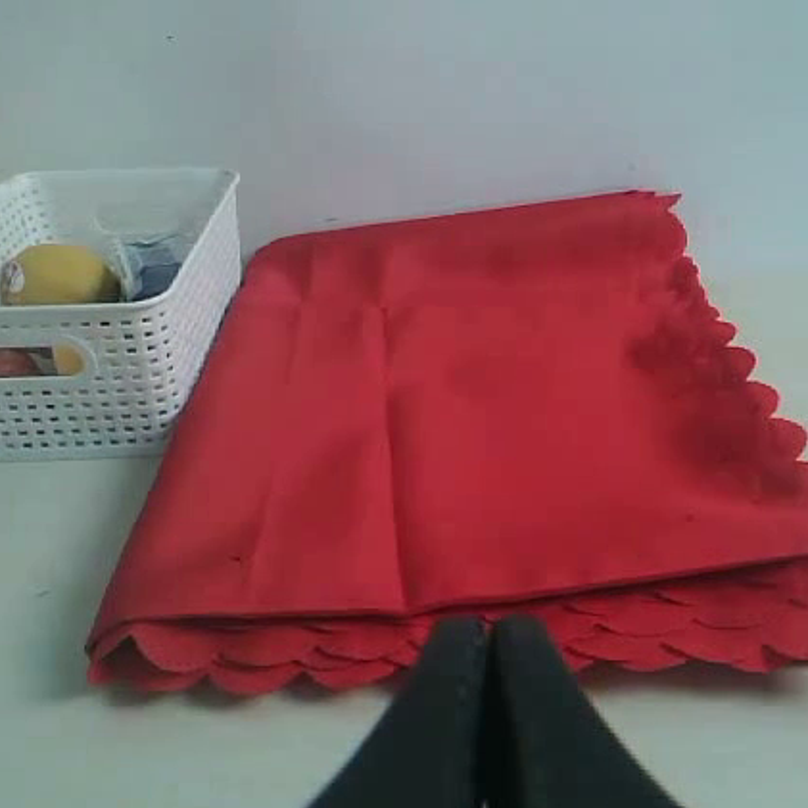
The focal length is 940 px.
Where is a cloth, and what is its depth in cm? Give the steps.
Position in the image: (486, 421)
Edges: (165, 454), (802, 428)
Apparent size = √((802 − 165)² + (454 − 428)²) = 638 px
Real size ≈ 30.6 cm
Depth = focal length × real size ÷ apparent size = 940 × 30.6 ÷ 638 = 45.1 cm
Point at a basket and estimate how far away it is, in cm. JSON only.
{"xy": [64, 367], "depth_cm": 46.4}
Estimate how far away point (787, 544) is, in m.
0.382
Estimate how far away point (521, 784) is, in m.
0.080
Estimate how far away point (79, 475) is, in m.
0.483
